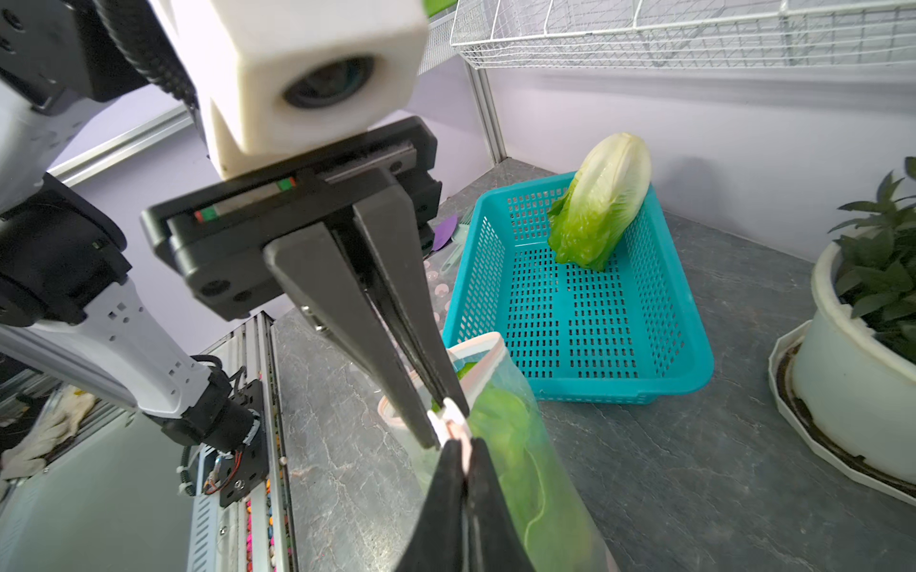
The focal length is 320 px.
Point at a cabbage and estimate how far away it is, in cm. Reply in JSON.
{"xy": [593, 213], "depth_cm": 44.2}
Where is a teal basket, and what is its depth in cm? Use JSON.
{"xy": [606, 336], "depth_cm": 43.0}
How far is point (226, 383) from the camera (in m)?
0.49
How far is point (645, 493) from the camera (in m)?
0.31
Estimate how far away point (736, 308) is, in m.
0.40
